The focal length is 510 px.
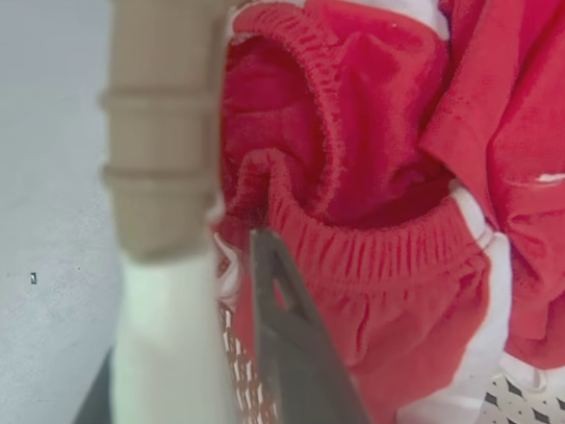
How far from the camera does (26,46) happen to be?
0.39 m

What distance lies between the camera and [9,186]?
0.40 metres

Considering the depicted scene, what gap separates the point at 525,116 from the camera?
7.31 inches

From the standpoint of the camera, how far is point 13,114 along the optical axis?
393mm

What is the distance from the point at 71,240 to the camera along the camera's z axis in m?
0.40

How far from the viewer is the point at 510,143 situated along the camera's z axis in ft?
0.61
